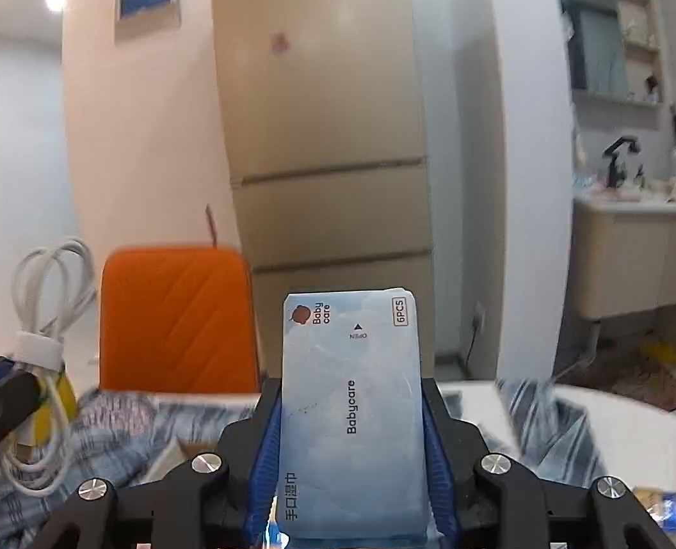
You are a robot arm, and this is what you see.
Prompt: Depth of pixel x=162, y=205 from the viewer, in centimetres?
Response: 151.0 cm.

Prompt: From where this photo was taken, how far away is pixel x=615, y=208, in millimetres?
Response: 1042 mm.

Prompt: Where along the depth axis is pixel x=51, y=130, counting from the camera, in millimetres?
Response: 2478 mm.

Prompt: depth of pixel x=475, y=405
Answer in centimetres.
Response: 43.0 cm.

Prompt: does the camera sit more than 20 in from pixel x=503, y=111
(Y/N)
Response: Y.

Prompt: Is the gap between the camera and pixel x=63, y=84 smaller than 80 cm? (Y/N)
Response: N.

